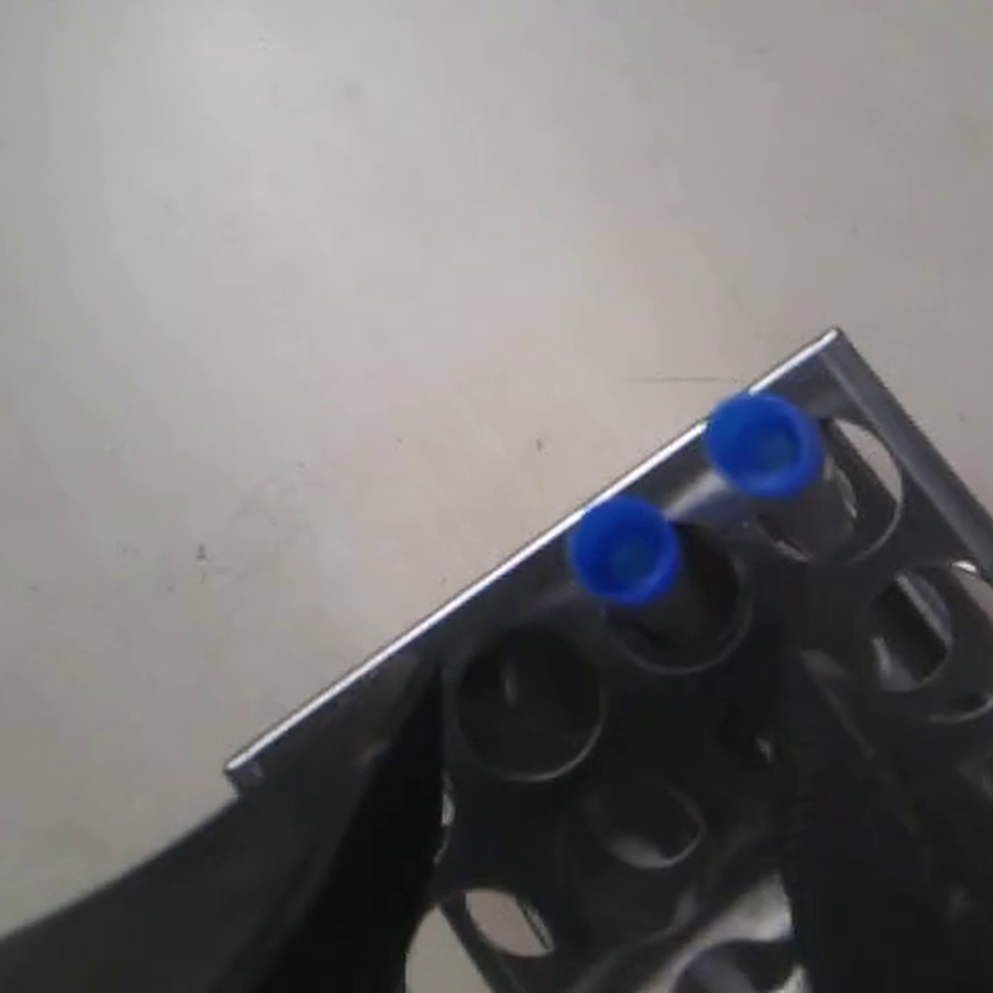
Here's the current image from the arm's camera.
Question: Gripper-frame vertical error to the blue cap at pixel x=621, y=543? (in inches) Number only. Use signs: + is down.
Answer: -0.8

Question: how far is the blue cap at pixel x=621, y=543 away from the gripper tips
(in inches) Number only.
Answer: 0.9

